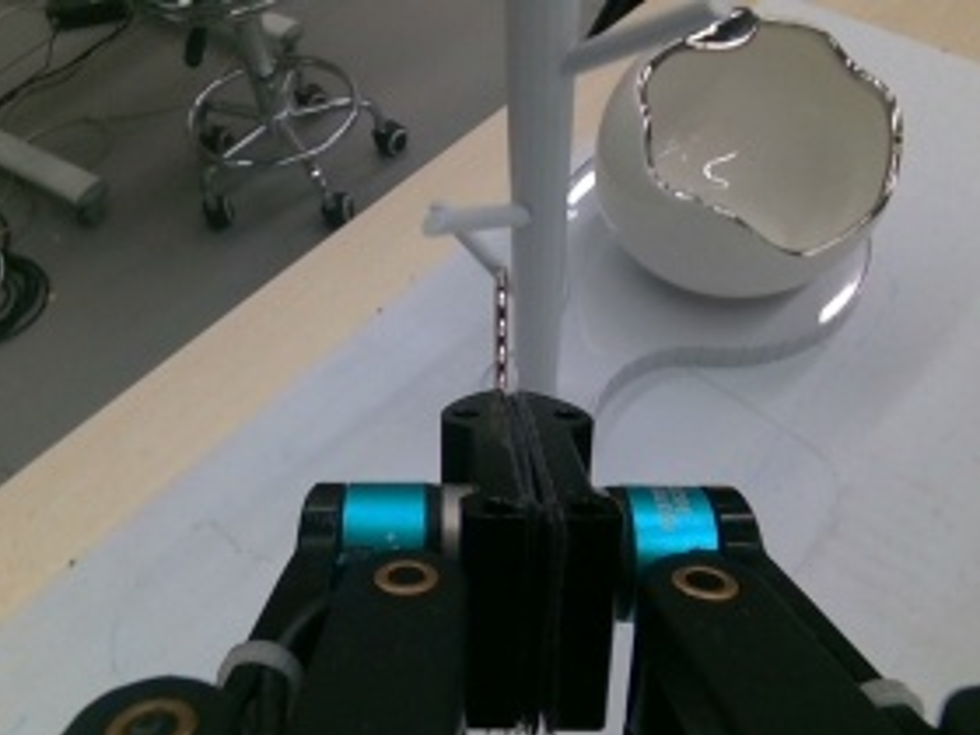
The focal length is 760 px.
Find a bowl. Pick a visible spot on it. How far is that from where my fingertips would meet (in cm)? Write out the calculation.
Where the fingertips would meet: pixel (502, 470), depth: about 11.4 cm
Bowl: pixel (750, 134), depth: about 38.5 cm
Ahead = object depth - fingertip depth = 38.5 - 11.4 = 27.1 cm
Right of the fingertips: about 15.0 cm
Down from the fingertips: about -15.3 cm
Total distance = sqrt(ahead^2 + right^2 + down^2) = sqrt(27.1^2 + 15.0^2 + (-15.3)^2) = 34.5 cm
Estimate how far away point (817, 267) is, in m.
0.337
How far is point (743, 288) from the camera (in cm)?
35.1
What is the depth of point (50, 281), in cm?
140.2
